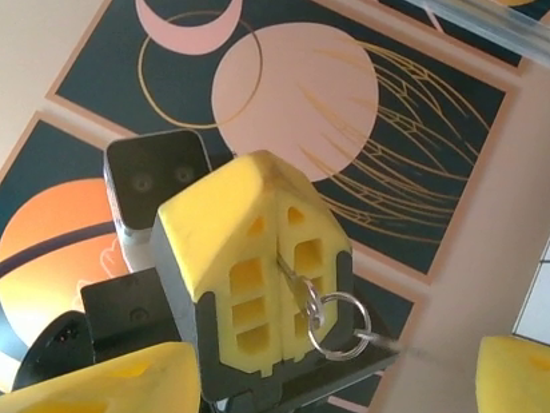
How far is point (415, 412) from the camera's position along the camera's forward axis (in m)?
0.724

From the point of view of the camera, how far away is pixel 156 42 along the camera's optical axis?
0.806m

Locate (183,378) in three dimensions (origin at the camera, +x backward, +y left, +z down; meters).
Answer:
(-0.090, 0.015, 0.028)

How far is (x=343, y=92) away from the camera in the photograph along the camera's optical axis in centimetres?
78.7

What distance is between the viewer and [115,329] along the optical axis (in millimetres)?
191

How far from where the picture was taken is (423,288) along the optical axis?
0.746m

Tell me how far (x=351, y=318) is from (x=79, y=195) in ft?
2.263

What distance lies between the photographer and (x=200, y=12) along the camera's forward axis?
808 millimetres

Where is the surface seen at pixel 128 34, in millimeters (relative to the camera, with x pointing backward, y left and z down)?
(-809, 222, -263)

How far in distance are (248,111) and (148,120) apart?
0.485 feet

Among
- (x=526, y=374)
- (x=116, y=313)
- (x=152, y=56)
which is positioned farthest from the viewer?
(x=152, y=56)

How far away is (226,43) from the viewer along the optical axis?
80.1 cm

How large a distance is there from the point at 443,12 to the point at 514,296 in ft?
1.437

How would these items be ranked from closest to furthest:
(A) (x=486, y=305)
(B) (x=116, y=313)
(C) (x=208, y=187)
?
(C) (x=208, y=187)
(B) (x=116, y=313)
(A) (x=486, y=305)

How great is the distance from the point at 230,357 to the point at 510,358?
9.2 centimetres

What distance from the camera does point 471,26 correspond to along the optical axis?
2.542 feet

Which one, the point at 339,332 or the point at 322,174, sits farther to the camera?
the point at 322,174

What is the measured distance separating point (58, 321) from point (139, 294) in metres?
0.093

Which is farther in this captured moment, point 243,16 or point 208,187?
point 243,16

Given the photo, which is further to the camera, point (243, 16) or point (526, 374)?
point (243, 16)

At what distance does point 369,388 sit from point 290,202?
0.660 metres

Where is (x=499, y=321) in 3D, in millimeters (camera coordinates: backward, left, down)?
(-726, -317, 162)

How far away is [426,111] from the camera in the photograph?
778 millimetres
